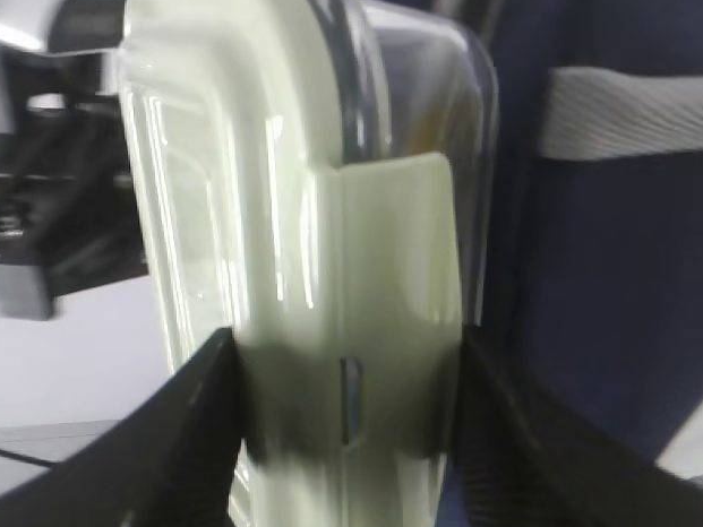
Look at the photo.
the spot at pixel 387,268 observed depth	8.9 centimeters
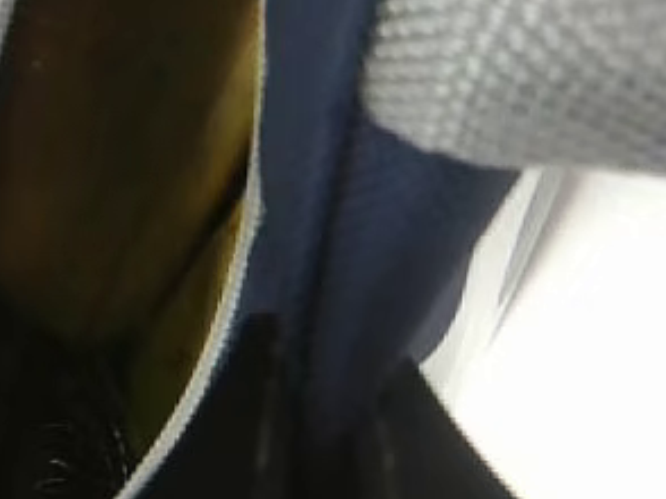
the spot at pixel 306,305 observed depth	10.1 centimeters
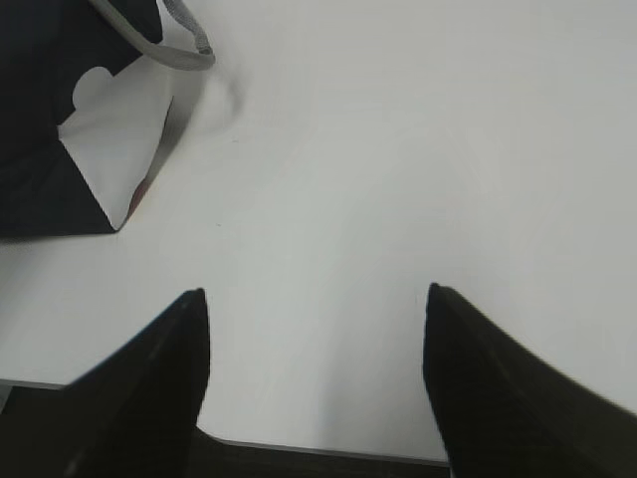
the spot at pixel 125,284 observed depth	39.2 centimeters
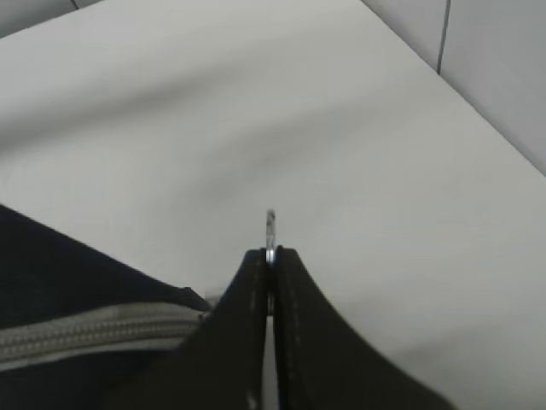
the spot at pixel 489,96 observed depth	36.6 centimeters
